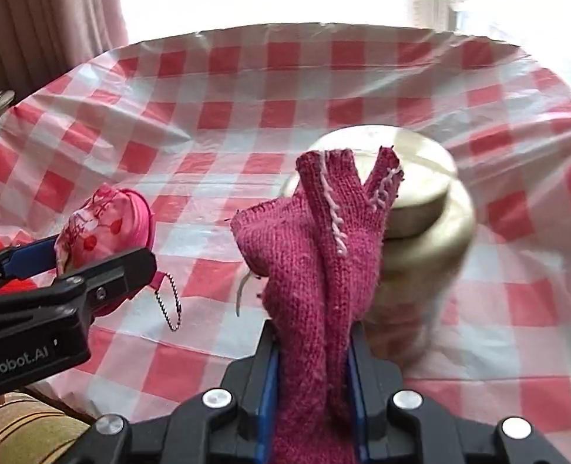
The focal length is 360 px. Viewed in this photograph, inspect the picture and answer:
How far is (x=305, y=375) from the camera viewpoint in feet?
0.31

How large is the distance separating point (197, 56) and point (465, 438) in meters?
0.70

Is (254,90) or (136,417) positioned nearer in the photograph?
(136,417)

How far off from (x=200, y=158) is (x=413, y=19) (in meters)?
0.46

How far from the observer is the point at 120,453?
0.190 ft

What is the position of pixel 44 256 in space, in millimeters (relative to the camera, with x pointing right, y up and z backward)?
(-144, -14, -180)

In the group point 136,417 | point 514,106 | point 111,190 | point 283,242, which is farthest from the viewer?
point 514,106

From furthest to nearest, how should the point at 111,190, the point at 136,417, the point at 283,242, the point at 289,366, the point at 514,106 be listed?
the point at 514,106
the point at 136,417
the point at 111,190
the point at 283,242
the point at 289,366

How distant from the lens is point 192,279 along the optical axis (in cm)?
38.0

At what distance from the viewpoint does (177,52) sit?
0.62 metres

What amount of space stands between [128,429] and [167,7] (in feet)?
2.67

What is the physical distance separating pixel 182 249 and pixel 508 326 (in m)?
0.36

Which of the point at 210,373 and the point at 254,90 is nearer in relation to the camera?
the point at 210,373

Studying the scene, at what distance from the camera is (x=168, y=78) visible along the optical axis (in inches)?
24.73

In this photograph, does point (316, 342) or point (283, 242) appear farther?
point (283, 242)

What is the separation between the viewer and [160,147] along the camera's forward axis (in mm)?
587

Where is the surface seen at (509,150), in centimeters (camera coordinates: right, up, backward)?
(26.0, 9.8, -35.8)

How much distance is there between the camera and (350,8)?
1.858ft

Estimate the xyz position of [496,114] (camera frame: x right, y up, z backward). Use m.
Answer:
(0.278, 0.159, -0.403)

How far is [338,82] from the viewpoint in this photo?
1.835 ft

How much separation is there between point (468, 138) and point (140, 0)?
28.15 inches

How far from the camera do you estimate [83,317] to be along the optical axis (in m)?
0.11

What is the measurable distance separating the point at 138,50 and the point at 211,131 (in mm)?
274
